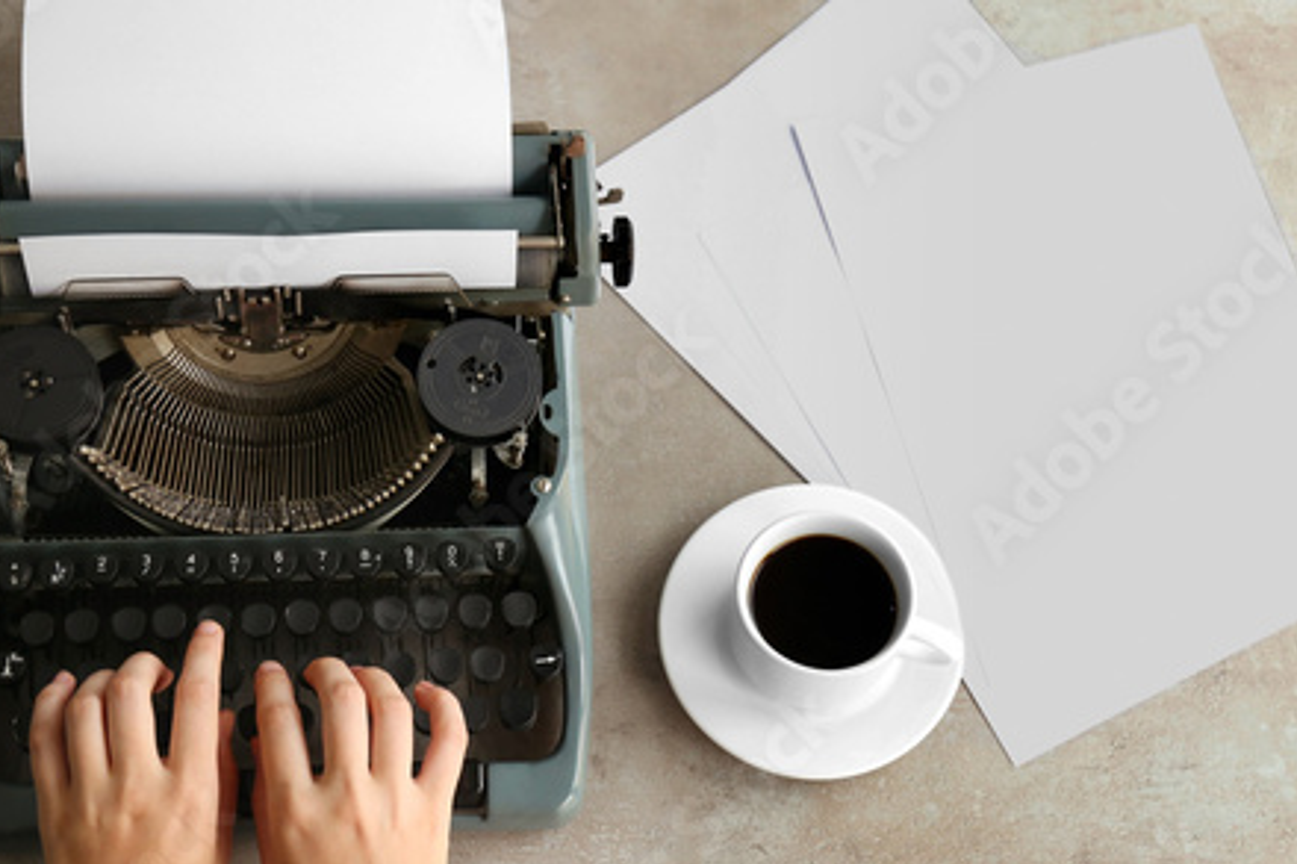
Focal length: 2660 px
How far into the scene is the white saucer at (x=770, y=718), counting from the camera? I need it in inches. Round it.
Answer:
Estimated at 48 in.
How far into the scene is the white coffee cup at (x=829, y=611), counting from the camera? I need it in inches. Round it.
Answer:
Estimated at 47 in.
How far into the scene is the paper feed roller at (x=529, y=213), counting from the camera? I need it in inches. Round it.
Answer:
Estimated at 44 in.
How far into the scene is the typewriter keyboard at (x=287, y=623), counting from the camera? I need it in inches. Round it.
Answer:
Estimated at 46 in.
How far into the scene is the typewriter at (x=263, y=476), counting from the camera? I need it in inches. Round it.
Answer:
Estimated at 47 in.
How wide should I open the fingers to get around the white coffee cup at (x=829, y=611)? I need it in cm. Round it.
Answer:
The white coffee cup at (x=829, y=611): about 9 cm.
